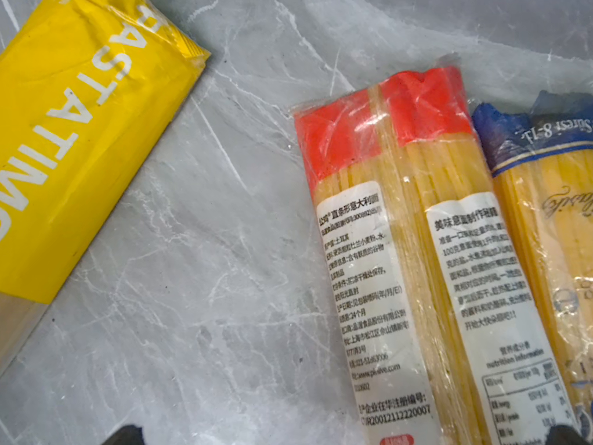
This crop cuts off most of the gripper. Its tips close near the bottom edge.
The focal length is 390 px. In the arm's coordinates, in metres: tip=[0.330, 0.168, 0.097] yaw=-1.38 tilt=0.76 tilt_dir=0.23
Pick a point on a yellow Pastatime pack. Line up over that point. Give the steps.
Yellow Pastatime pack: at (1, 205)
Where the gripper would land: (350, 398)
Error right in the image ≈ -0.149 m
Error up in the image ≈ 0.076 m
Image right, in the arm's axes = (cos(yaw), sin(yaw)) = (cos(-1.38), sin(-1.38)) = (0.190, -0.982)
Image up, in the arm's axes = (-sin(yaw), cos(yaw)) = (0.982, 0.190)
Move = error right * image right + error up * image up = -0.149 * (0.190, -0.982) + 0.076 * (0.982, 0.190) = (0.046, 0.161) m
New position = tip + move = (0.330, 0.168) + (0.046, 0.161) = (0.376, 0.329) m
Length of the move = sqrt(0.046^2 + 0.161^2) = 0.167 m
Lined up already (within 0.02 m)? 0.167 >= 0.02, so no
